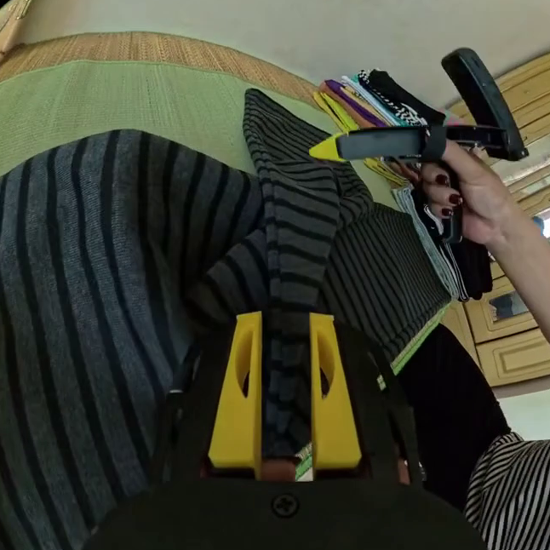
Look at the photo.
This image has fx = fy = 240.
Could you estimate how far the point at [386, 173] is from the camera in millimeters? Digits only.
772
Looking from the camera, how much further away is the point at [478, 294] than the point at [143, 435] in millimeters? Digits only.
475
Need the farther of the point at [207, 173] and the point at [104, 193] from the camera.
point at [207, 173]
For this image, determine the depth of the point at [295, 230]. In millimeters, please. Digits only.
258
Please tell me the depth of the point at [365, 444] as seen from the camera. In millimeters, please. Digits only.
55
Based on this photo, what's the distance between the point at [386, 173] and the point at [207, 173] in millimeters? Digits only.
772
